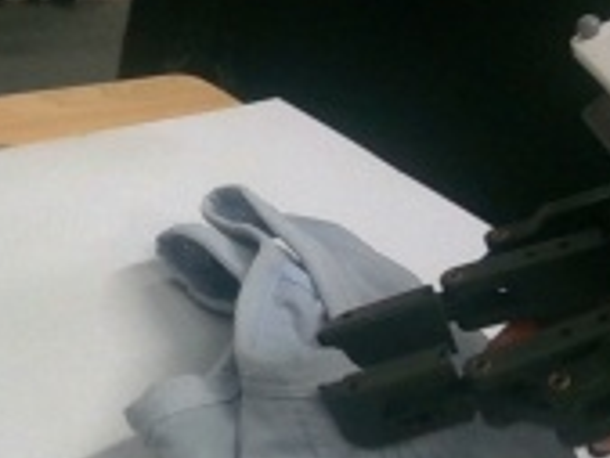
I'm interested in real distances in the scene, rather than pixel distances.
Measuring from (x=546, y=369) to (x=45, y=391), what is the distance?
196mm

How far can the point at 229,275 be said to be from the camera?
372 millimetres

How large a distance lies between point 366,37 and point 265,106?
525 mm

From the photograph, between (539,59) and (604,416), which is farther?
(539,59)

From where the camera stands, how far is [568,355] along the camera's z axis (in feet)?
0.678

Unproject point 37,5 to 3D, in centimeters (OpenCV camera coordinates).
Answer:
(-87.4, -72.9, 251.0)

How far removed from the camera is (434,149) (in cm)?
102.2

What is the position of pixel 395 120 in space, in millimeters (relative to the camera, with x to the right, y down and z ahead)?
(117, -144, 1080)

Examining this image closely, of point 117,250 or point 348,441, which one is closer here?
point 348,441

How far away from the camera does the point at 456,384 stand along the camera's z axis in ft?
0.738

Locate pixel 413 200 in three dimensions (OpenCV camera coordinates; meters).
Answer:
(0.074, -0.019, 0.565)

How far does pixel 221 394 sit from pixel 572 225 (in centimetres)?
12.3

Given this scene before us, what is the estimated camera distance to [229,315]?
38.6 cm

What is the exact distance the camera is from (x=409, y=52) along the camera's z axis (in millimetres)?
1053

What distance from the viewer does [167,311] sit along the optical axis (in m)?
0.375

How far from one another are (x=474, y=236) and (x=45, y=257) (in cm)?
29.4

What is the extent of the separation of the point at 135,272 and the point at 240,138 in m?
0.197

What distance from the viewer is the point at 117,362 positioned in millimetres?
333

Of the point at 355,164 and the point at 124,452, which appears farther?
the point at 355,164

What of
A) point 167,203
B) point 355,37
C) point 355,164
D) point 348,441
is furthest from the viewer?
point 355,37

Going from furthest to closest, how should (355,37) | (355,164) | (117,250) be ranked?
(355,37)
(355,164)
(117,250)

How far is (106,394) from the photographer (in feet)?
1.037

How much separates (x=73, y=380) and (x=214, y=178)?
212mm
